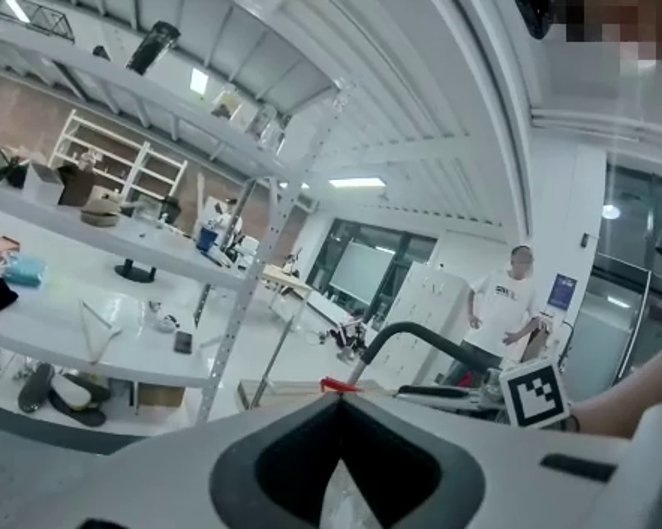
**So how far away from us is point (469, 174) in this picture? Reply in plain English.**
Maybe 2.35 meters.

**So how far away from us is point (487, 245) in this picture? Reply in plain English.**
Maybe 3.10 meters.

**So how far away from us is point (364, 147) in this picture? Reply in plain English.**
Maybe 2.94 meters.

**So how far away from us is point (382, 315) in this picture? Reply in plain English.**
Maybe 4.40 meters.

**So how far away from us is point (288, 363) in this picture? Reply in plain English.**
Maybe 2.35 meters.

